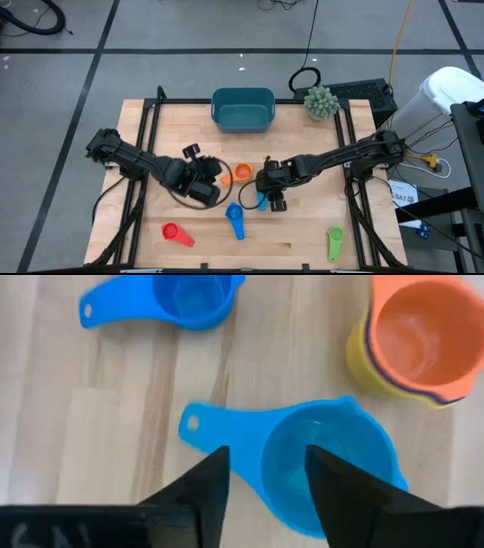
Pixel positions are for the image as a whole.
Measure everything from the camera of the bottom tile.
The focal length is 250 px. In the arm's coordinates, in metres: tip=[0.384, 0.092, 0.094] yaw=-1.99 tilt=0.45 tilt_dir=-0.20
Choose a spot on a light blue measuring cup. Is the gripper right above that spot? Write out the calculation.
Light blue measuring cup: pixel (352, 446)
Going straight down, the gripper lands at: (268, 448)
Gap right in the picture: about 0.060 m
Gap up in the picture: about 0.000 m
Picture right, in the arm's axes = (cos(yaw), sin(yaw)) = (cos(-1.99), sin(-1.99)) = (-0.407, -0.913)
Picture up, in the arm's axes = (-sin(yaw), cos(yaw)) = (0.913, -0.407)
Move = gap right * picture right + gap up * picture up = 0.060 * (-0.407, -0.913) + 0.000 * (0.913, -0.407) = (-0.024, -0.055) m
Goal = tip + move = (0.384, 0.092) + (-0.024, -0.055) = (0.360, 0.037) m
Length of the move = sqrt((-0.024)^2 + (-0.055)^2) = 0.060 m
Lined up (within 0.02 m)? 0.060 >= 0.02, so no
